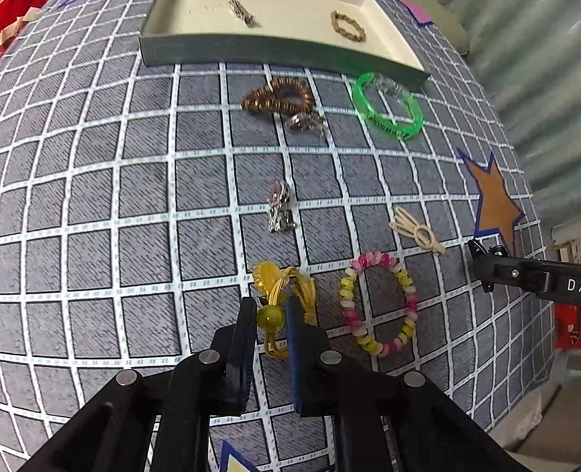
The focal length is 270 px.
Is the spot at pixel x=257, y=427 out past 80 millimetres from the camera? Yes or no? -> Yes.
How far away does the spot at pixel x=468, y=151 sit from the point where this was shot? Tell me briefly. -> Estimated at 263 millimetres.
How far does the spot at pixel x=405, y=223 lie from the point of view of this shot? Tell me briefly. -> Roughly 202 millimetres from the viewpoint.
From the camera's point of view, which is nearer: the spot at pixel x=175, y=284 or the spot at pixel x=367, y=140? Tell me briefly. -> the spot at pixel x=175, y=284
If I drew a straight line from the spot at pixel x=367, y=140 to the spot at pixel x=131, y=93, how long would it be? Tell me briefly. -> Looks like 200 millimetres.
